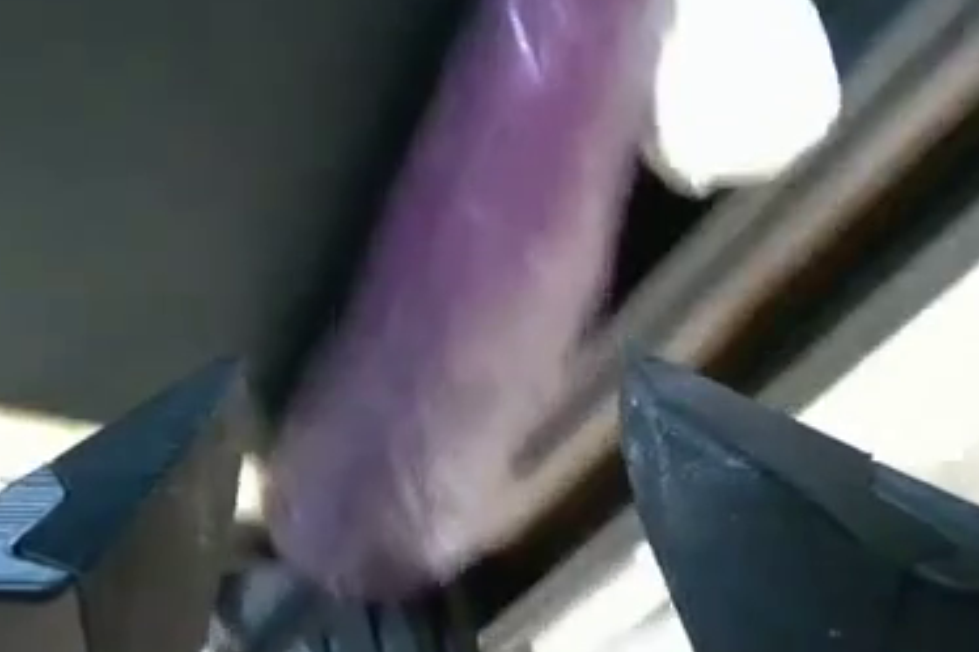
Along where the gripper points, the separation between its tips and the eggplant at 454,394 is 0.045 metres.
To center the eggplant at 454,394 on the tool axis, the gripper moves 0.003 metres to the right and 0.023 metres down.
